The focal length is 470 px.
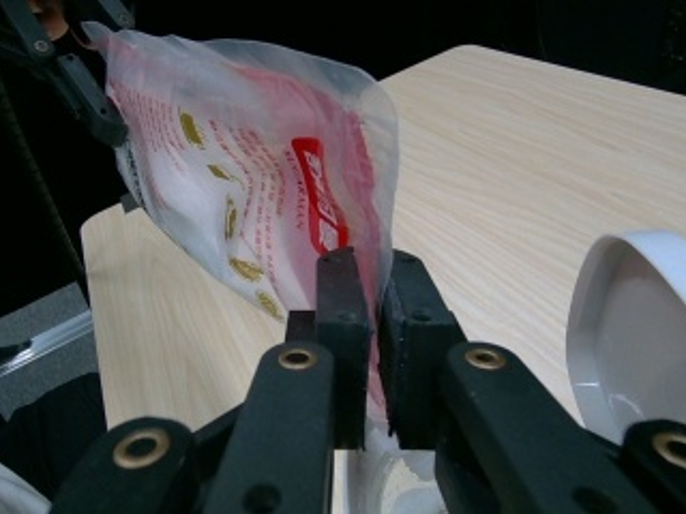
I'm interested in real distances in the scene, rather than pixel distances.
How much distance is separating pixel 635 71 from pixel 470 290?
4.652 ft

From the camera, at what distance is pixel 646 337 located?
0.441ft

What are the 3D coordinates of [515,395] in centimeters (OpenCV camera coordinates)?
(2.3, 1.9, 6.4)

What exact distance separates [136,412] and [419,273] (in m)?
0.307

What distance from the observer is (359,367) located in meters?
0.079

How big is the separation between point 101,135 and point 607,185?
38.4 cm

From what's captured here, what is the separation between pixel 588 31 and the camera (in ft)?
4.496

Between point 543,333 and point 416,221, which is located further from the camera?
point 416,221

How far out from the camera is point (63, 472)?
1.260ft

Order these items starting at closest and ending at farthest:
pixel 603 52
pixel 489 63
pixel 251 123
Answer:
pixel 251 123 → pixel 489 63 → pixel 603 52

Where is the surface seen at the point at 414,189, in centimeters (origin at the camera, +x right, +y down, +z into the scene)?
(6.9, -6.5, 45.4)

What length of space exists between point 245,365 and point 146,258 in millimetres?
200

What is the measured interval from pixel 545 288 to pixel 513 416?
11.80 inches

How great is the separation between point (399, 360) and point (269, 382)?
0.025 meters

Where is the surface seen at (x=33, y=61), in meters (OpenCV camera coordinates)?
(-0.135, -0.085, 0.196)

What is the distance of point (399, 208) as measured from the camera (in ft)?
1.434

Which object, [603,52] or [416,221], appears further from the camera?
[603,52]

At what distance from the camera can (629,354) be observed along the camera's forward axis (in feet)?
0.473

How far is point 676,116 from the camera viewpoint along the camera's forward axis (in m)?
0.448

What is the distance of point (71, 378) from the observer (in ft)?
3.913

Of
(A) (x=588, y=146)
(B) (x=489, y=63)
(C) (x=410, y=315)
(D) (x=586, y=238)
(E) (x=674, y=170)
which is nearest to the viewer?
(C) (x=410, y=315)

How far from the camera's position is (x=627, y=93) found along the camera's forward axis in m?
0.498

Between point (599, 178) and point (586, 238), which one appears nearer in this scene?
point (586, 238)
